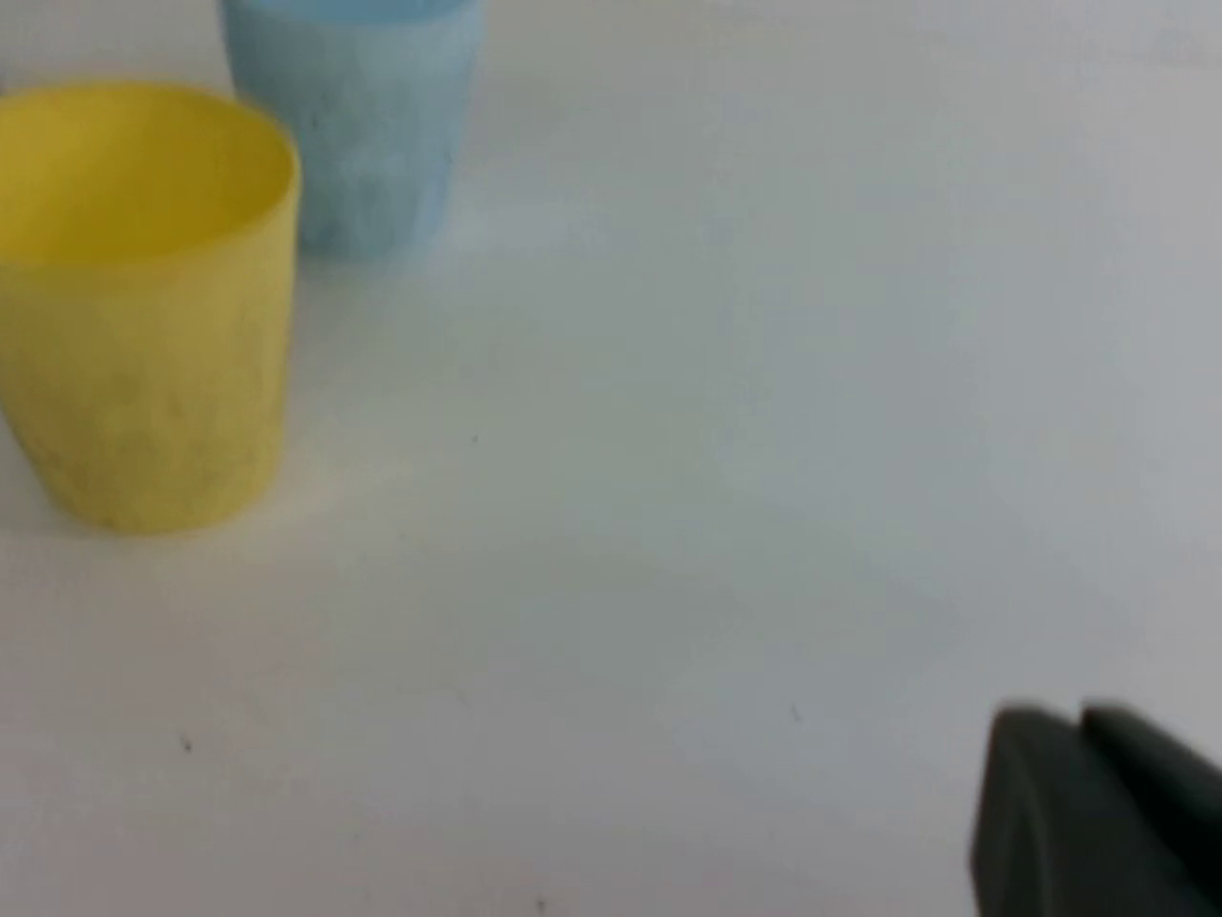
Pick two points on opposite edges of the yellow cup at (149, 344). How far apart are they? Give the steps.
True span: about 10.7 cm
Endpoints: (149, 83), (149, 533)
Span in pixels = 533 - 83 = 450 px
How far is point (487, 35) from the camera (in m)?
0.518
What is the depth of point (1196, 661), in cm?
30.6
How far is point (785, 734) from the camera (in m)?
0.274
